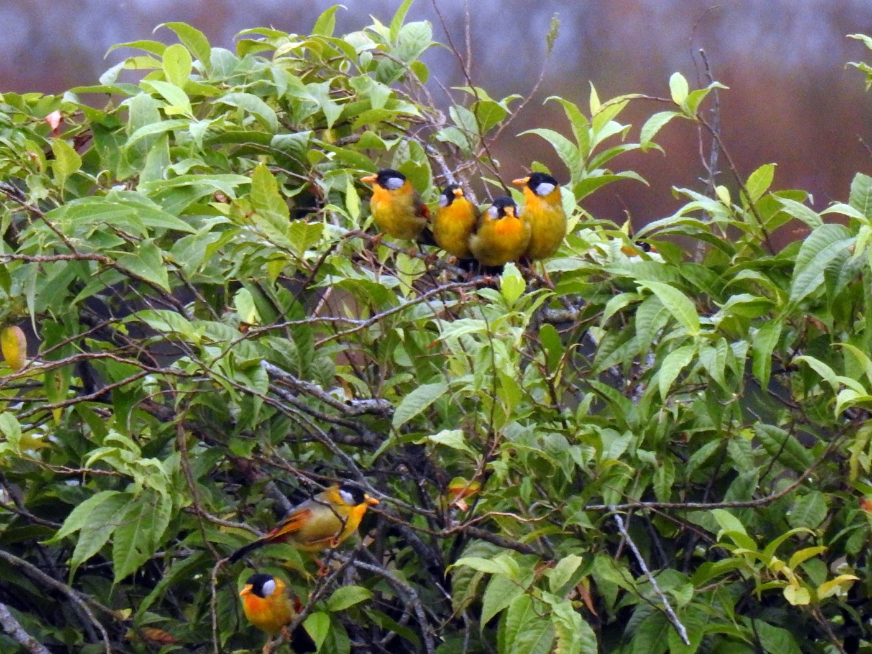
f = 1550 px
Say the depth of the spot at <619, 274>. [meters] Number only.
1.59
Please tell me the depth of the thin branch near <651, 580> as seen from the camera. [meters] Number only.
1.43
What's the depth to the pointed green leaf near <417, 402> (meters)? Number only.
1.53
Is the green leaf near <140, 532> more than 2 meters from where the picture was taken?
No.
